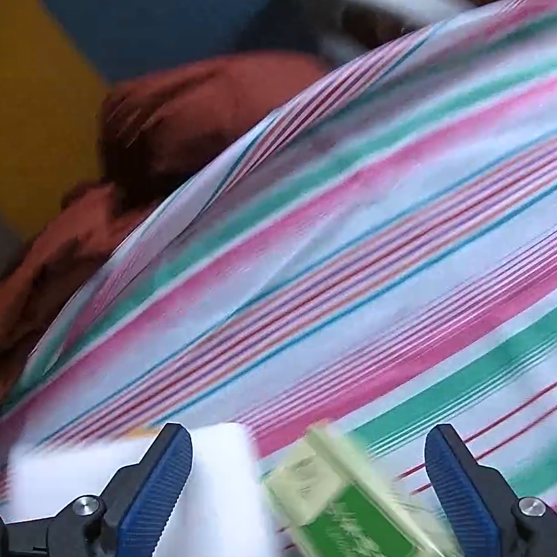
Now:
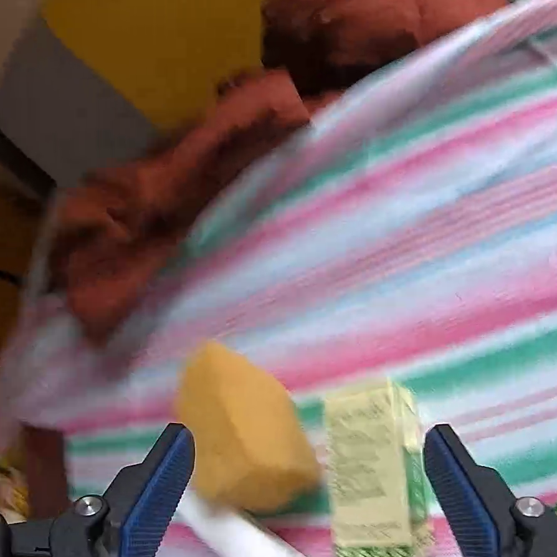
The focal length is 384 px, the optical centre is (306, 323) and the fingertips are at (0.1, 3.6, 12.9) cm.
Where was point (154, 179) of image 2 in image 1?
out of view
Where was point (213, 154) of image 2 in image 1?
[29, 291]
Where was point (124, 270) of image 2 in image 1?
out of view
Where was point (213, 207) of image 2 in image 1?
[35, 341]
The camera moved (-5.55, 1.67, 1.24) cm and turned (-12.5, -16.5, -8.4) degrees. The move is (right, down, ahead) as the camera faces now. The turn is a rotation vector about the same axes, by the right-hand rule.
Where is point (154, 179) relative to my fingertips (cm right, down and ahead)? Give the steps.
In image 1: out of view, so can't triangulate
Depth by eye ≈ 29.2 cm
Right of the camera ≈ -12.9 cm
Down from the camera ≈ -12.2 cm
Offset = (right, down, depth) - fingertips = (-12.9, -12.2, 29.2) - (0.1, 3.6, 12.9) = (-13.0, -15.8, 16.3) cm
Would closing now pinch that exact spot? no
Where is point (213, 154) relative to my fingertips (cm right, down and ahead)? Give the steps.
In image 1: (29, 291)
Lens distortion: too large to triangulate
Depth by eye ≈ 24.2 cm
Right of the camera ≈ -6.5 cm
Down from the camera ≈ -11.7 cm
Offset = (right, down, depth) - fingertips = (-6.5, -11.7, 24.2) - (0.1, 3.6, 12.9) = (-6.6, -15.3, 11.3) cm
Would closing now pinch that exact spot? no
